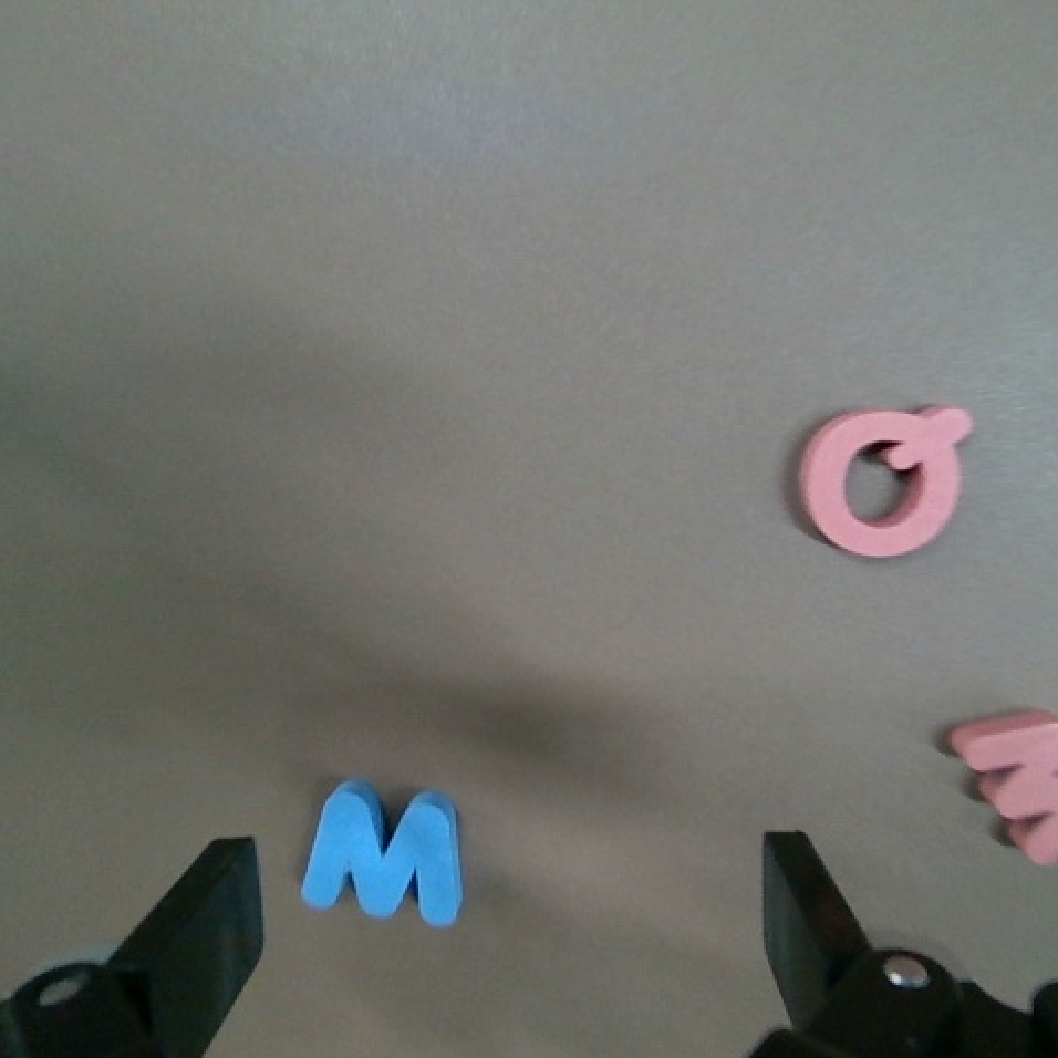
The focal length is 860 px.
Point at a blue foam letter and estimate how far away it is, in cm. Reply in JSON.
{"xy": [423, 851], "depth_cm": 20.6}
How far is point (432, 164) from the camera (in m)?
0.189
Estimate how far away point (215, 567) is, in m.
0.207
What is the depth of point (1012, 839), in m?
0.205
